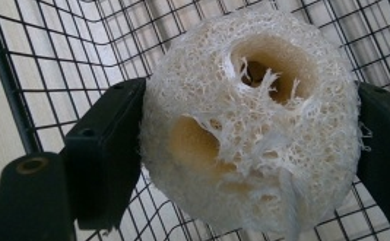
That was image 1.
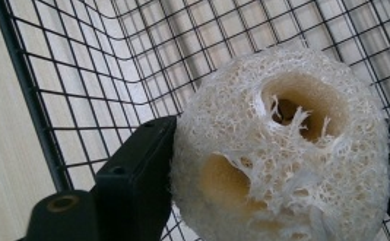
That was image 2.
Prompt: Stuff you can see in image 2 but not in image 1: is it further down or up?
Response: Up.

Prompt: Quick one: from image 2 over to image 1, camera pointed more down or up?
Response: Down.

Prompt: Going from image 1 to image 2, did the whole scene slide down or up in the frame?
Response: Down.

